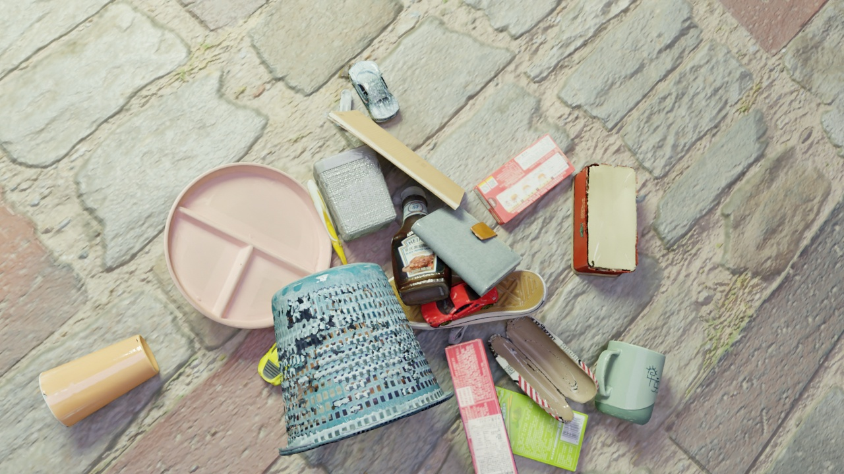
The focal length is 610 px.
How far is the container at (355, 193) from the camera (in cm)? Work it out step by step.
Edge pixels: (340, 153), (369, 234)
Real size ~ 12.5 cm
Apparent size = sqrt((369 - 340)**2 + (234 - 153)**2) = 86 px
Distance = focal length * real size / apparent size = 610 * 12.5 / 86 = 88.7 cm
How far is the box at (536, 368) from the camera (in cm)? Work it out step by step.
Edge pixels: (507, 320), (588, 401)
Real size ~ 16.5 cm
Apparent size = sqrt((588 - 507)**2 + (401 - 320)**2) = 115 px
Distance = focal length * real size / apparent size = 610 * 16.5 / 115 = 87.5 cm
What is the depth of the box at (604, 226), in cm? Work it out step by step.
Edge pixels: (605, 164), (604, 275)
Real size ~ 17.2 cm
Apparent size = sqrt((605 - 604)**2 + (275 - 164)**2) = 111 px
Distance = focal length * real size / apparent size = 610 * 17.2 / 111 = 94.5 cm
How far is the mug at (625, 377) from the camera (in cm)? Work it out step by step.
Edge pixels: (637, 345), (616, 417)
Real size ~ 11.0 cm
Apparent size = sqrt((637 - 616)**2 + (417 - 345)**2) = 75 px
Distance = focal length * real size / apparent size = 610 * 11.0 / 75 = 89.5 cm
